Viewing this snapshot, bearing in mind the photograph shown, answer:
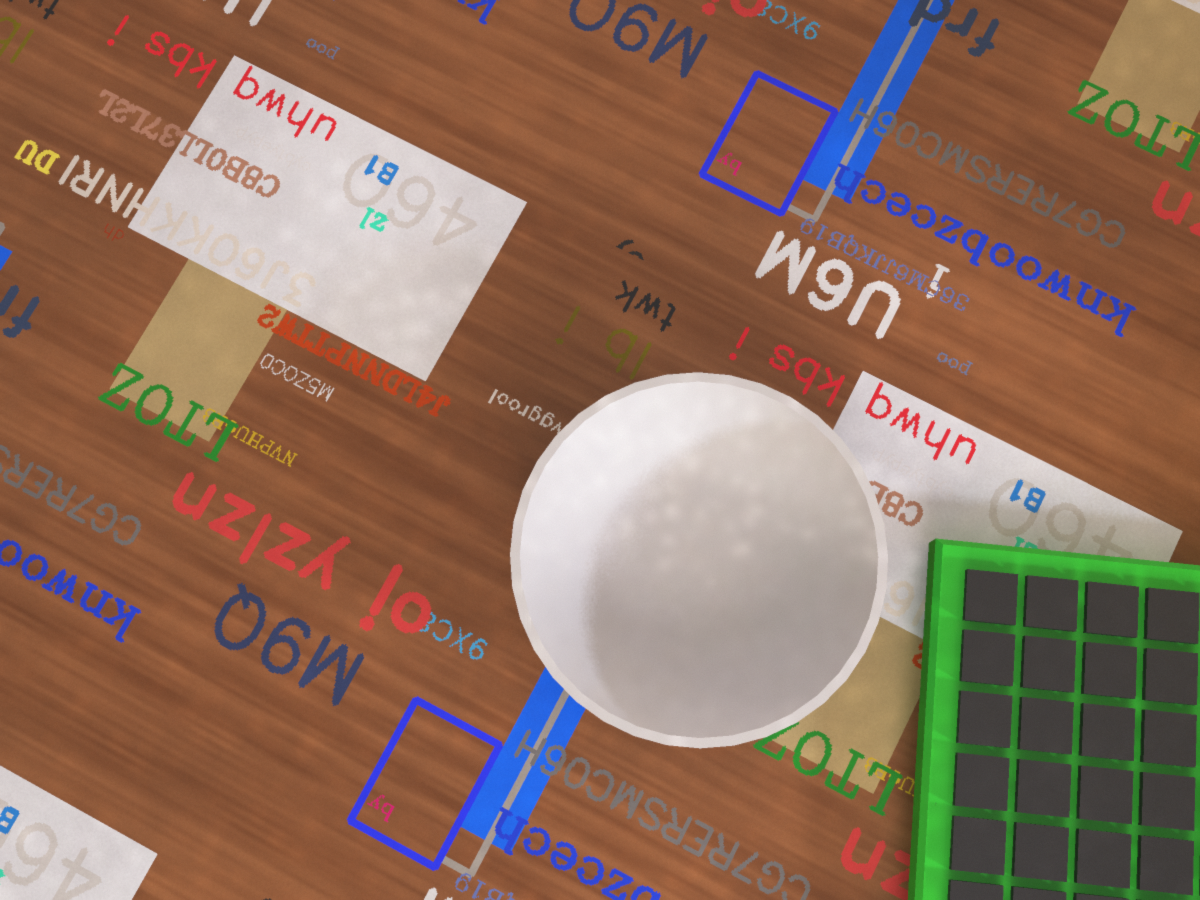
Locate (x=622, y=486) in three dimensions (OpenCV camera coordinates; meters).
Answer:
(0.007, 0.012, 0.486)

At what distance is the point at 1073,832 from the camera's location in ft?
1.498

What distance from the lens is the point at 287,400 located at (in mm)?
498

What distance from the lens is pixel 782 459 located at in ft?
1.573

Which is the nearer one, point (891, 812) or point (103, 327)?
point (891, 812)

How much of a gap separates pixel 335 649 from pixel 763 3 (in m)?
0.268

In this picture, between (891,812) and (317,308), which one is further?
(317,308)

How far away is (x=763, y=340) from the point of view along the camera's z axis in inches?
19.77

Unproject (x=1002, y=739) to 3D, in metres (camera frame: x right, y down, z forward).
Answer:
(0.124, 0.089, 0.459)

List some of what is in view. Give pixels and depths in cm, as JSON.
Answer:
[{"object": "bowl", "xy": [699, 560], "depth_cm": 48.3}]

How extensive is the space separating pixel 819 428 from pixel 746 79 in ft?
0.448

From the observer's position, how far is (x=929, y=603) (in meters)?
0.476

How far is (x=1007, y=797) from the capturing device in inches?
17.94

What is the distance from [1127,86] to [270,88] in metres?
0.299

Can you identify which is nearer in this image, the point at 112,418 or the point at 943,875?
the point at 943,875

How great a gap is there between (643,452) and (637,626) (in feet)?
0.184

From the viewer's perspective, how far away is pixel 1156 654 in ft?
1.524

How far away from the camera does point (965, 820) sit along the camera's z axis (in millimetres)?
454
